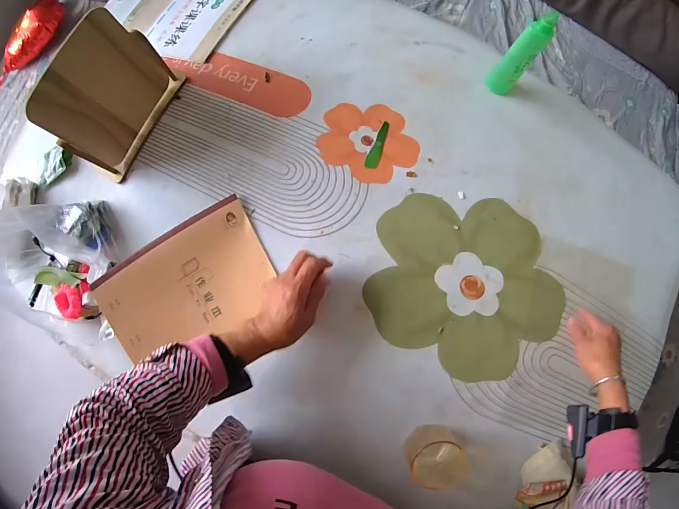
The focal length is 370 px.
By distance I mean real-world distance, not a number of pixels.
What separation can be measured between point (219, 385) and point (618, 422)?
45.3cm

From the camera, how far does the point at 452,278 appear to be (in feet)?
1.608

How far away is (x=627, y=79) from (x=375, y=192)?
1.112 metres

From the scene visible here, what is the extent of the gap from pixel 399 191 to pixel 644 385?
0.583 metres

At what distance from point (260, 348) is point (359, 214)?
0.732ft

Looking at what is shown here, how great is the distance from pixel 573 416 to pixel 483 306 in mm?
204

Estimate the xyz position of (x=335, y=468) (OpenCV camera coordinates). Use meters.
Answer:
(-0.015, 0.303, 0.458)

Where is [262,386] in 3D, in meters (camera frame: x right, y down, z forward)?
(-0.111, 0.177, 0.472)

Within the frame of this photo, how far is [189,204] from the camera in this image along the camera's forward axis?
50.9cm

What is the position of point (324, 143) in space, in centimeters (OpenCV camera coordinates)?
(-2.4, -16.0, 51.3)

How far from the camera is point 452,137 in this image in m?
0.512

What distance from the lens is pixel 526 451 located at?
0.468 metres

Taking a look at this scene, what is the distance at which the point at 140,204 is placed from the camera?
1.676 ft

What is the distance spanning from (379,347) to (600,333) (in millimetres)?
299

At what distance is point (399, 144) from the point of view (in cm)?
51.0

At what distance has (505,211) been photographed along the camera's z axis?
1.637 ft

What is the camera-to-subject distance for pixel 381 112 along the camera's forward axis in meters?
0.518

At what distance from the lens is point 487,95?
0.515m
